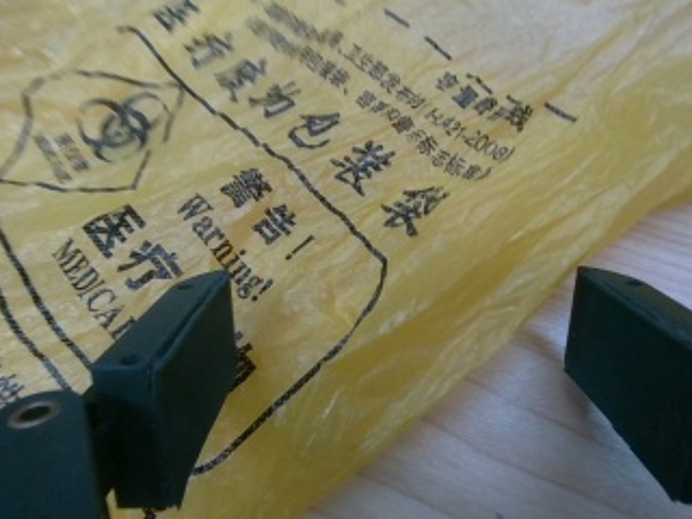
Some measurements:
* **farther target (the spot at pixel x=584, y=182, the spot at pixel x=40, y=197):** The spot at pixel x=40, y=197.
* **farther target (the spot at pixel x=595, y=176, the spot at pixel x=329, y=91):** The spot at pixel x=329, y=91.
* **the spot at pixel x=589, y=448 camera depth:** 9.6 centimetres.
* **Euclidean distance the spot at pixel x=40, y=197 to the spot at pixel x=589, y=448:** 14.5 centimetres.
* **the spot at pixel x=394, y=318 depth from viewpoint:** 9.2 centimetres.
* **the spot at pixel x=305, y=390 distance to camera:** 8.8 centimetres.
